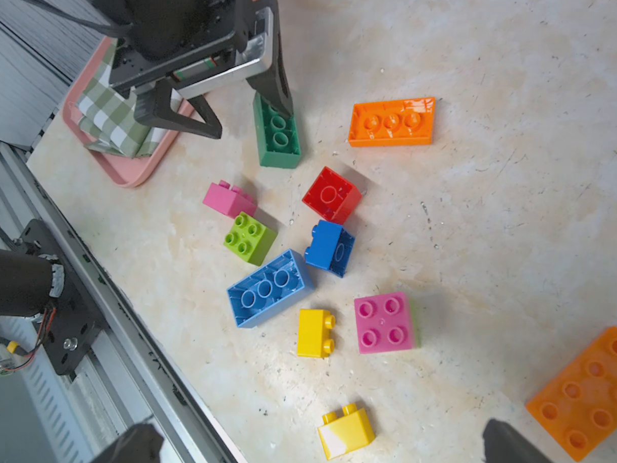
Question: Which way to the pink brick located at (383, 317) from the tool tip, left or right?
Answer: right

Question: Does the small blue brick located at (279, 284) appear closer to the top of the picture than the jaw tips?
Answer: yes

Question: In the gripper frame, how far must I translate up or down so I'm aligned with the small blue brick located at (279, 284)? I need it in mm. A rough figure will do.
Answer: down 57mm

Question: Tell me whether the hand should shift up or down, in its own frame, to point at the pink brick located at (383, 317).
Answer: down

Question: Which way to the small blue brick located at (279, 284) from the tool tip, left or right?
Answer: left

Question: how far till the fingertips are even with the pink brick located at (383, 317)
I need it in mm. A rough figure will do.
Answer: 99mm

